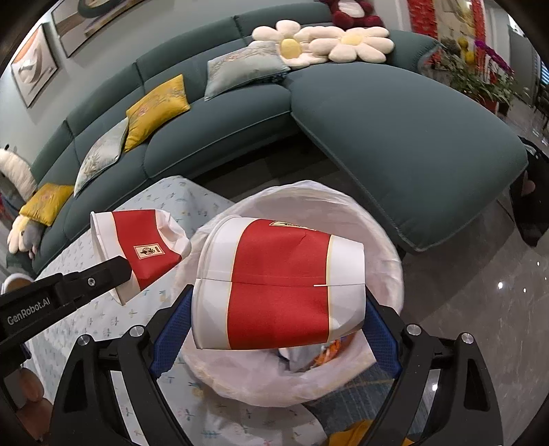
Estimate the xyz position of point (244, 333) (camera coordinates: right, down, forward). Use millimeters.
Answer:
(-15, 50, 93)

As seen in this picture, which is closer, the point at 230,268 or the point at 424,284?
the point at 230,268

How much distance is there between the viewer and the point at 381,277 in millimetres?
194

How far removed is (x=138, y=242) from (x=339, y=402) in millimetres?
619

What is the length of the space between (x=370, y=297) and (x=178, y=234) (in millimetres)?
164

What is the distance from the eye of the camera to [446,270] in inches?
21.70

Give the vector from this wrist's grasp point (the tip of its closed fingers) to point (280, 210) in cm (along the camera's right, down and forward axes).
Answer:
(0.6, -6.5, 16.1)

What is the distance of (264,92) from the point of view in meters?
0.77

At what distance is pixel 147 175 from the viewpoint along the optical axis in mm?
786

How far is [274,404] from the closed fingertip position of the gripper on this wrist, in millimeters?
108

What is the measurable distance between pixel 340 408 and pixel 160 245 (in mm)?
613

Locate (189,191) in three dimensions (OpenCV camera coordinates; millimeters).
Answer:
(-177, -81, 408)

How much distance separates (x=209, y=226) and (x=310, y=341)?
20.9cm

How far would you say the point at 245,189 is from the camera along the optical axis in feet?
3.40

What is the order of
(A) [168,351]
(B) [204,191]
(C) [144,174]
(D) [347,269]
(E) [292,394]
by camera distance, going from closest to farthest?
(A) [168,351]
(D) [347,269]
(E) [292,394]
(B) [204,191]
(C) [144,174]

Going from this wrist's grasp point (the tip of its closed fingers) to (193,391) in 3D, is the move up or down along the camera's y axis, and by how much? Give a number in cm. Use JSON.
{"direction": "down", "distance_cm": 14.1}

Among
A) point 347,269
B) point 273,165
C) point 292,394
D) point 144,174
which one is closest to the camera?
point 347,269

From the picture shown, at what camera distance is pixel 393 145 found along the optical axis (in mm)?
396

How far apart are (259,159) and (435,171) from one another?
950mm

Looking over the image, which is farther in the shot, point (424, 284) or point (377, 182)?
point (424, 284)

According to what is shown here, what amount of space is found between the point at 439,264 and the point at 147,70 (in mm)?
1861

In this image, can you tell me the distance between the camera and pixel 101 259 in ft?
0.39

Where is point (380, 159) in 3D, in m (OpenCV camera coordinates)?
(0.225, -0.155, 0.403)

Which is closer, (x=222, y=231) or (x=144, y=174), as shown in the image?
(x=222, y=231)

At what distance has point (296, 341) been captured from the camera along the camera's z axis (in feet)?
0.31

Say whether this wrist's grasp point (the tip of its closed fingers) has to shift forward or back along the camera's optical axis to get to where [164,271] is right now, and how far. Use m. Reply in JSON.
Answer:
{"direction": "forward", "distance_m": 0.025}

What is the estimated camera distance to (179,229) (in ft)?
0.61
